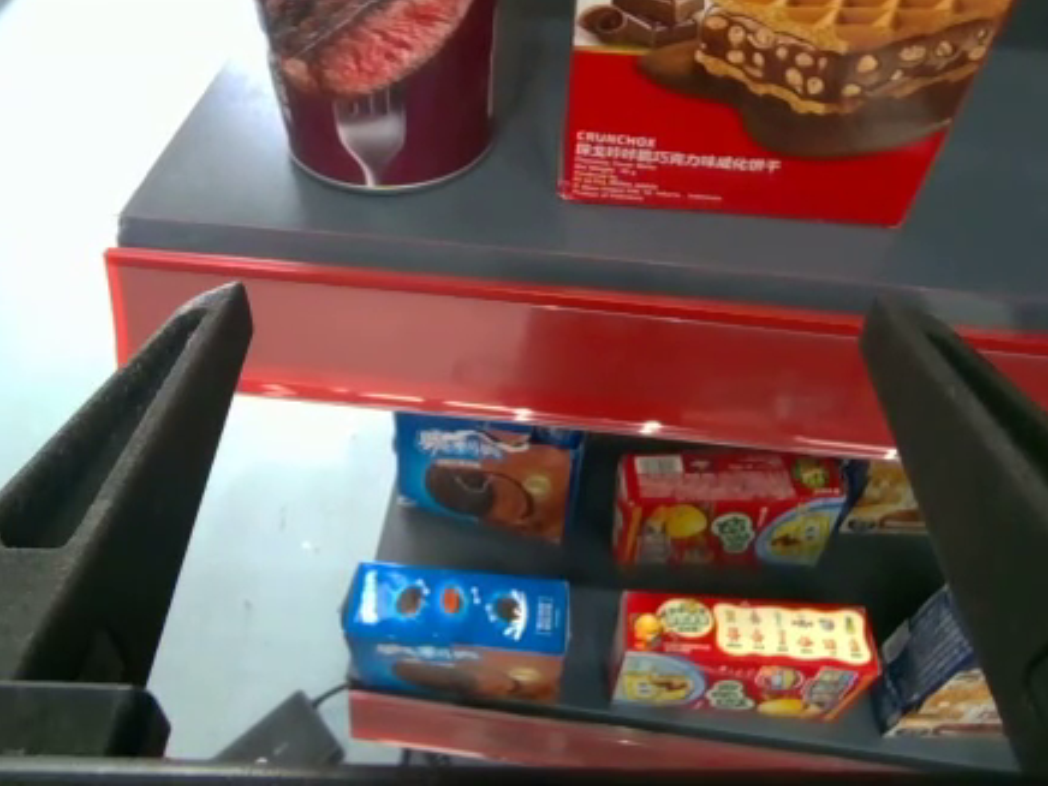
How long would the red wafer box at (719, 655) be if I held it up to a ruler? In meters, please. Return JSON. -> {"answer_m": 0.154}
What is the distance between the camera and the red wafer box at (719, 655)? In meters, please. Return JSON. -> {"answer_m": 0.460}
